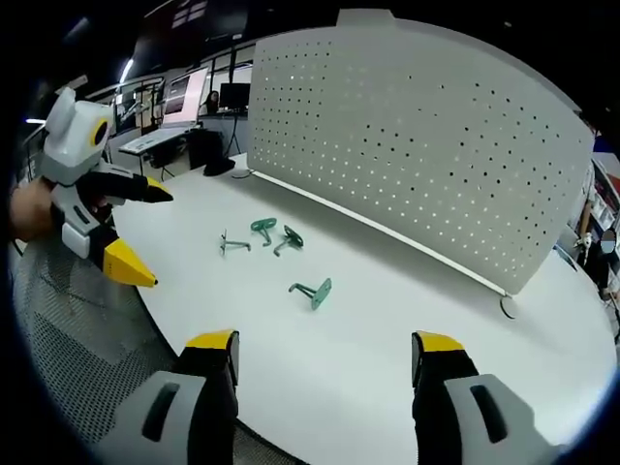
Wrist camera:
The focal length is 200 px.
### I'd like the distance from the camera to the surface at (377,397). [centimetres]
15.1 centimetres

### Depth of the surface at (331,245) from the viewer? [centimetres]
32.7 centimetres

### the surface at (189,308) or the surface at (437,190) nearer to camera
The surface at (189,308)

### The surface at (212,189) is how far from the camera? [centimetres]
42.8 centimetres

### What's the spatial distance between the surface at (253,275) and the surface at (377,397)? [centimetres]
20.8 centimetres

